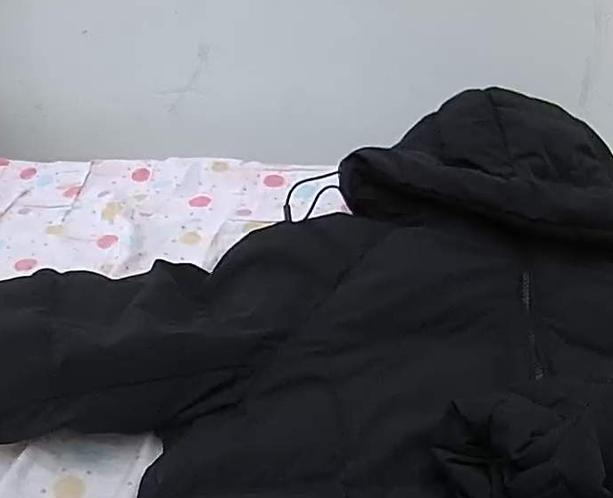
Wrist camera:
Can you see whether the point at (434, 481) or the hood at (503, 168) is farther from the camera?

the hood at (503, 168)

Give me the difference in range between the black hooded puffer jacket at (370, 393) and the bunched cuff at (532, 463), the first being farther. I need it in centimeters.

7.7 centimetres

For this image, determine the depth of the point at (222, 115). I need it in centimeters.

69.1 centimetres

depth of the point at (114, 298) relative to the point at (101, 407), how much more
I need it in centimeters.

6.4 centimetres

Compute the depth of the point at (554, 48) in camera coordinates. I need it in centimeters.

57.6 centimetres

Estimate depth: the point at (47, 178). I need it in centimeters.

60.5 centimetres

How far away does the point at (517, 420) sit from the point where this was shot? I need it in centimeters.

24.5 centimetres

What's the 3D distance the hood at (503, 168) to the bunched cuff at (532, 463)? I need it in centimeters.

26.2 centimetres

